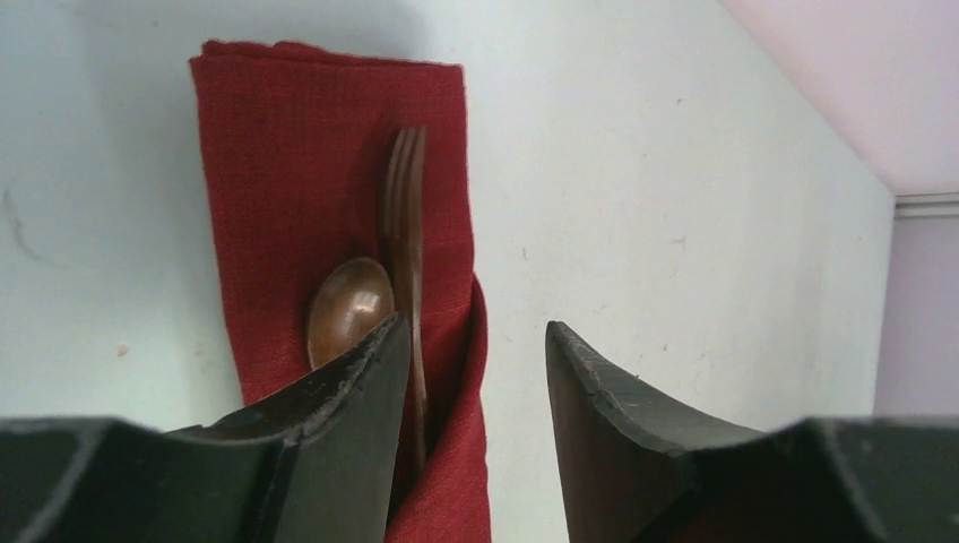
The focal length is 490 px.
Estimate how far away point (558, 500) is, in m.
0.261
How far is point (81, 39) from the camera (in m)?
0.128
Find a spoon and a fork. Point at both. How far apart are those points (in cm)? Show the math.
Spoon: pixel (351, 308), depth ~ 14.6 cm
Fork: pixel (400, 195), depth ~ 15.6 cm
Gap across the image ~ 3.8 cm
Depth gap = 15.6 - 14.6 = 1.0 cm
Total distance = sqrt(gap across the image**2 + depth gap**2) = sqrt(3.8**2 + 1.0**2) = 3.9 cm
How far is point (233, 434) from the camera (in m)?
0.065
